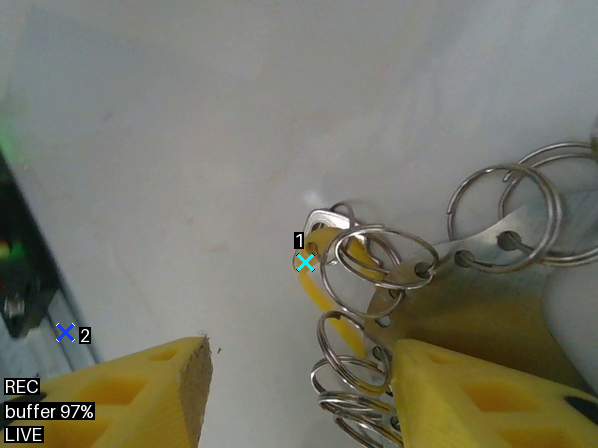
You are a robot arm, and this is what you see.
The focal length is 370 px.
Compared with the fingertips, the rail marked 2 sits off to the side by 13.8 cm left.
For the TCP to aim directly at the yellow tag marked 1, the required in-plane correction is 0.1 cm right and 1.3 cm up.
